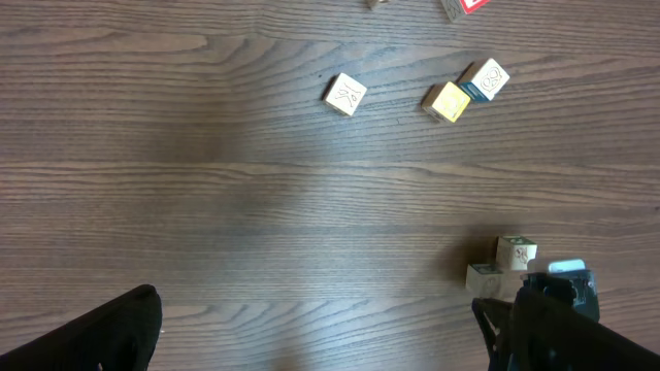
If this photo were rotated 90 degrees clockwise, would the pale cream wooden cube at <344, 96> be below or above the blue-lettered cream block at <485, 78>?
above
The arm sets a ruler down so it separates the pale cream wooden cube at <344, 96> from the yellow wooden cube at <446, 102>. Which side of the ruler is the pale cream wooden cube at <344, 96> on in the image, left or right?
left
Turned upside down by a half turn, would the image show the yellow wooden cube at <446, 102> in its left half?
yes
